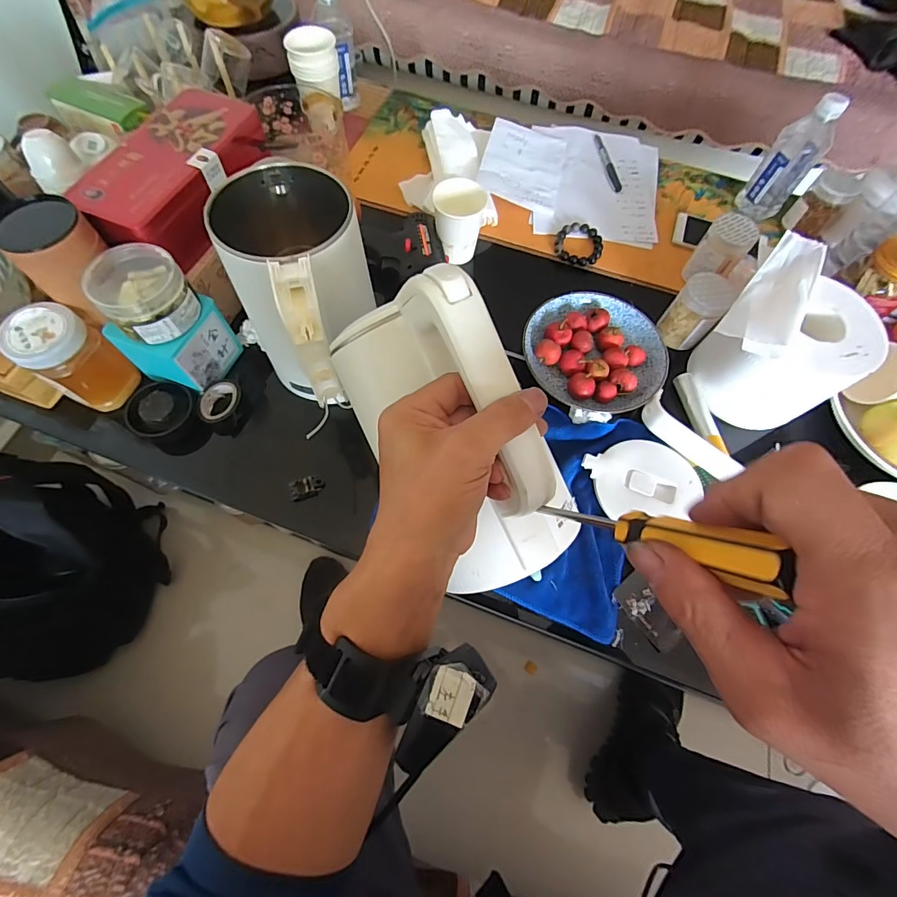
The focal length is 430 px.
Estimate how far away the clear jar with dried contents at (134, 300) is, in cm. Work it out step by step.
Edge pixels: (104, 251), (181, 337)
True size across the view ≈ 11.7 cm
Size in the image = √((181 − 104)² + (337 − 251)²) = 115 px
Depth = focal length × true size / size in the image = 430 × 11.7 / 115 = 43.7 cm
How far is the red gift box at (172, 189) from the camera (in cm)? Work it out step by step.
Edge pixels: (107, 244), (256, 112)
True size across the view ≈ 22.4 cm
Size in the image = √((256 − 107)² + (244 − 112)²) = 199 px
Depth = focal length × true size / size in the image = 430 × 22.4 / 199 = 48.4 cm
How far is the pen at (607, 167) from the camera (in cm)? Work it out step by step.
Edge pixels: (595, 134), (619, 193)
True size across the view ≈ 10.6 cm
Size in the image = √((619 − 595)² + (193 − 134)²) = 64 px
Depth = focal length × true size / size in the image = 430 × 10.6 / 64 = 71.2 cm
